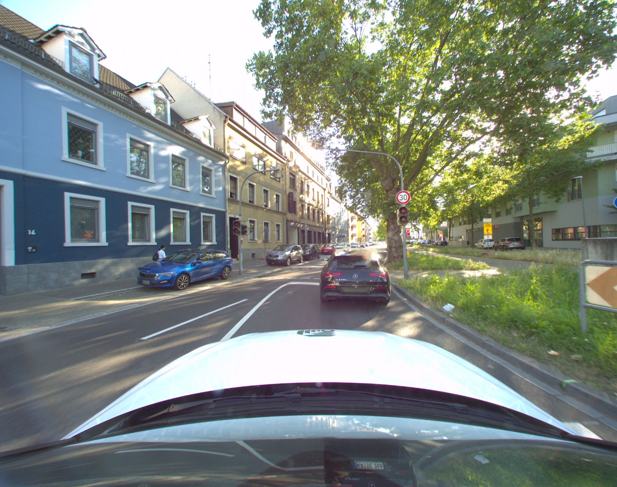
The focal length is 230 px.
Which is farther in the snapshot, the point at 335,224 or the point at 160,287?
the point at 335,224

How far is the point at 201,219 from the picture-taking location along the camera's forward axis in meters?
15.5

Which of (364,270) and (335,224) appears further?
(335,224)

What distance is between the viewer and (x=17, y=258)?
7857 millimetres

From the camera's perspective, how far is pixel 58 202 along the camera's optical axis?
8.88 metres

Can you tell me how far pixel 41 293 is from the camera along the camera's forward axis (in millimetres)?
8006

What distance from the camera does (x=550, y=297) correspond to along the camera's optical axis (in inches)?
160

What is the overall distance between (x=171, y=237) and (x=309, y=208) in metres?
24.1

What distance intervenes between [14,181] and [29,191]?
17.0 inches

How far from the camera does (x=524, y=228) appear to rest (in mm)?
33351

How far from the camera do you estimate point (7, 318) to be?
548 centimetres

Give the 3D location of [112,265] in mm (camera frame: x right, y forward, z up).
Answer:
(-9085, 10456, -1046)

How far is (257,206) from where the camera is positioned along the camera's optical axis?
2197cm

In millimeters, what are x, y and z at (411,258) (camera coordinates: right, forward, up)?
(7505, 17482, -1253)

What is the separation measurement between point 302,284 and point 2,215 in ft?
33.8

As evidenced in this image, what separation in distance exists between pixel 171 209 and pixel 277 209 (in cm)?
1376

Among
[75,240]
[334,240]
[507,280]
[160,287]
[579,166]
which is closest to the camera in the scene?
[507,280]

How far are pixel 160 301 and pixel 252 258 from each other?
1359 centimetres

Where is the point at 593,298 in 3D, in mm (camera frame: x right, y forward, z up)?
(3685, 3033, -736)

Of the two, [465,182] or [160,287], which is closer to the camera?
[160,287]

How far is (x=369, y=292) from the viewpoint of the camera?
17.0 feet

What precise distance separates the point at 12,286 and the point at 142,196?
5.75 meters

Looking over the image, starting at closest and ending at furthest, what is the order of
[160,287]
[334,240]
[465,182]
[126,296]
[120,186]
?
[126,296]
[160,287]
[120,186]
[465,182]
[334,240]
